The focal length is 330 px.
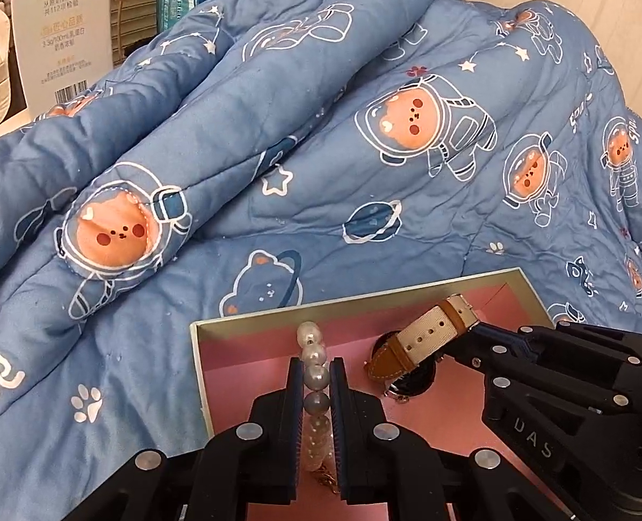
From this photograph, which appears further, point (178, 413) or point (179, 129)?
point (179, 129)

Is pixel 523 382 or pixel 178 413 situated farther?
pixel 178 413

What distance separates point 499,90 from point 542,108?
0.227 feet

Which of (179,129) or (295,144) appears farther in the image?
(295,144)

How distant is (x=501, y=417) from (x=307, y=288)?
0.427 ft

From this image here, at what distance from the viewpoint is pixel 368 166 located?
214 mm

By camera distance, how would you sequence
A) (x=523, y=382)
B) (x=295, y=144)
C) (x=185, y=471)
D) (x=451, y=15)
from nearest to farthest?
(x=185, y=471) → (x=523, y=382) → (x=295, y=144) → (x=451, y=15)

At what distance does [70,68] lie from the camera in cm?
24.0

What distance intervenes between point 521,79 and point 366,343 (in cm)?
23.7

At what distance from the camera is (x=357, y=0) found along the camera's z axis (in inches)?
7.52

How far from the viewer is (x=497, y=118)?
8.35 inches

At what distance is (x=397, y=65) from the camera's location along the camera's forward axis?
0.829ft

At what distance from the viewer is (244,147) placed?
0.563 ft

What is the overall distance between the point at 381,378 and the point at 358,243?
11.0cm

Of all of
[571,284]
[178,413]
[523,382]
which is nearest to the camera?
[523,382]

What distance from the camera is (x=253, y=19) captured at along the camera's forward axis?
0.737ft

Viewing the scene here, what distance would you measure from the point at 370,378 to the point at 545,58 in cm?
29.8

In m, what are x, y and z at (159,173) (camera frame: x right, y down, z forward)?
(-0.082, -0.046, 0.151)

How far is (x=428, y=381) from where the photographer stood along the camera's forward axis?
0.168 meters

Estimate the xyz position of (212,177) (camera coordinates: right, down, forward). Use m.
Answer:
(-0.058, -0.045, 0.167)

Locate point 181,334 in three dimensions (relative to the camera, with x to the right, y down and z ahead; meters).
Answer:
(-0.071, 0.037, 0.155)

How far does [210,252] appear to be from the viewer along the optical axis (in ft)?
0.632

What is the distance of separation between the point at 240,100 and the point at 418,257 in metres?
0.163
